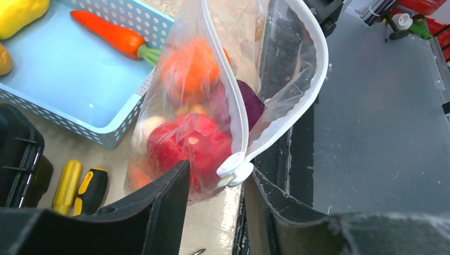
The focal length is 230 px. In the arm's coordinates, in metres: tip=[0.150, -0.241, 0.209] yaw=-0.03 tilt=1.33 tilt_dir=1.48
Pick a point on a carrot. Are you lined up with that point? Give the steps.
Carrot: pixel (121, 37)
Spot straight below the gripper: (216, 166)
Error right in the picture ≈ -0.130 m
Error up in the picture ≈ 0.249 m
Picture right, in the arm's axes = (cos(yaw), sin(yaw)) = (cos(-0.03), sin(-0.03)) = (1.000, -0.030)
Picture up, in the arm's axes = (-sin(yaw), cos(yaw)) = (0.030, 1.000)
Move = error right × picture right + error up × picture up = -0.130 × (1.000, -0.030) + 0.249 × (0.030, 1.000) = (-0.123, 0.253) m
New position = tip + move = (0.150, -0.241) + (-0.123, 0.253) = (0.027, 0.012) m
Length of the move = √((-0.123)² + 0.253²) = 0.281 m
Lined up (within 0.02 m)? 0.281 ≥ 0.02, so no
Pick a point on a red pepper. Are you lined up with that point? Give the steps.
Red pepper: pixel (177, 134)
Spot straight below the gripper: (216, 166)
Error right in the picture ≈ -0.027 m
Error up in the picture ≈ 0.023 m
Picture right, in the arm's axes = (cos(yaw), sin(yaw)) = (cos(-0.03), sin(-0.03)) = (1.000, -0.030)
Picture up, in the arm's axes = (-sin(yaw), cos(yaw)) = (0.030, 1.000)
Move = error right × picture right + error up × picture up = -0.027 × (1.000, -0.030) + 0.023 × (0.030, 1.000) = (-0.026, 0.024) m
New position = tip + move = (0.150, -0.241) + (-0.026, 0.024) = (0.124, -0.217) m
Length of the move = √((-0.026)² + 0.024²) = 0.035 m
Lined up (within 0.02 m)? 0.035 ≥ 0.02, so no
